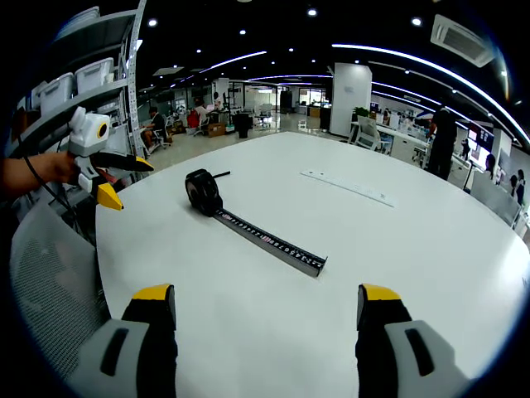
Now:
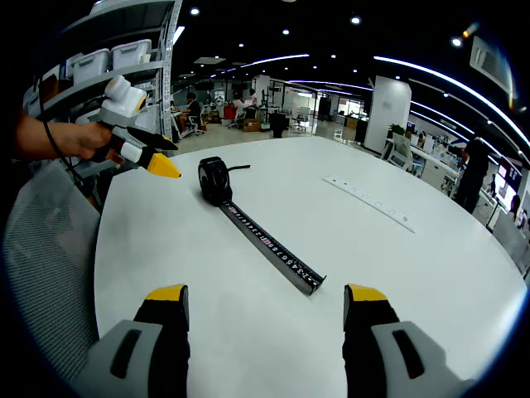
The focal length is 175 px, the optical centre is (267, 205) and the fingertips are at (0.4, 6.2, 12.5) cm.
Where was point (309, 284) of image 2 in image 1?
[314, 267]
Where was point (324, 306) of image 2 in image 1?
[330, 283]
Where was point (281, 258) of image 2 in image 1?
[284, 250]
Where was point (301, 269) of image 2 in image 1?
[304, 256]
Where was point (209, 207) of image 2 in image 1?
[202, 218]
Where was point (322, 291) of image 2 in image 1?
[326, 271]
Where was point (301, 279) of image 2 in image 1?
[306, 265]
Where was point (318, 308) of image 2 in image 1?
[326, 286]
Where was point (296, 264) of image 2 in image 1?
[298, 253]
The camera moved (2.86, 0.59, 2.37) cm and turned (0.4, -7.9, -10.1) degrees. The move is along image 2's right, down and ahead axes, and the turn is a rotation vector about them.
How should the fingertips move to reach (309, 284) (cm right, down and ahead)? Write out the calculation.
Match in image 1: (314, 267)
Lens distortion: too large to triangulate
Depth ≈ 19.2 cm
Right of the camera ≈ 5.0 cm
Down from the camera ≈ 9.5 cm
Offset = (right, down, depth) - fingertips = (5.0, 9.5, 19.2) - (0.4, 6.2, 12.5) = (4.6, 3.3, 6.7) cm
Would the fingertips close on that exact spot? no
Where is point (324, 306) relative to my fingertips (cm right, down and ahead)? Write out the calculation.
Match in image 1: (330, 283)
Lens distortion: too large to triangulate
Depth ≈ 17.9 cm
Right of the camera ≈ 6.9 cm
Down from the camera ≈ 12.2 cm
Offset = (right, down, depth) - fingertips = (6.9, 12.2, 17.9) - (0.4, 6.2, 12.5) = (6.5, 6.0, 5.4) cm
Would the fingertips close on that exact spot? no
